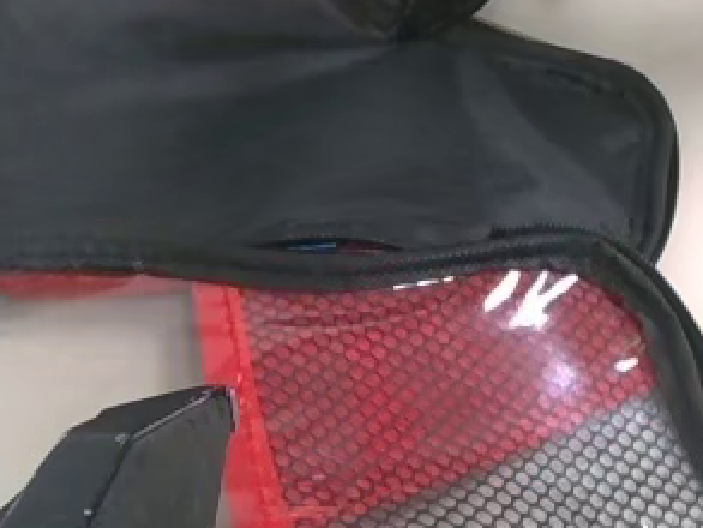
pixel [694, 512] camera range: 0.191 metres
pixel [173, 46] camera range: 0.315 metres
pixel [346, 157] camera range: 0.287 metres
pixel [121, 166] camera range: 0.285 metres
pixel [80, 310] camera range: 0.246 metres
